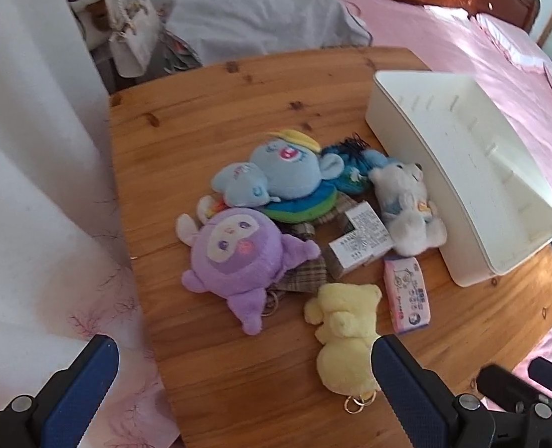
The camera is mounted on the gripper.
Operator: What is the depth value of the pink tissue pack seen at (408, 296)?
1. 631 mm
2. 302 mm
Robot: 2. 302 mm
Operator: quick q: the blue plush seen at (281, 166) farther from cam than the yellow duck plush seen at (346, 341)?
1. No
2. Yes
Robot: 2. Yes
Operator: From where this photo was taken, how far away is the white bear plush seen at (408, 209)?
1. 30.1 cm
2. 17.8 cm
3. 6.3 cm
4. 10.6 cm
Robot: 1. 30.1 cm
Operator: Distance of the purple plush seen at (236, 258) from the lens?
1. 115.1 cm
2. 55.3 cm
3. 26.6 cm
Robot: 3. 26.6 cm
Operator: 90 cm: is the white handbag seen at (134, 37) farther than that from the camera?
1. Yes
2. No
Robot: 2. No
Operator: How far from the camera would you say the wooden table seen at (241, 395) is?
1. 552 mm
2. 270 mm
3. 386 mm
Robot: 2. 270 mm
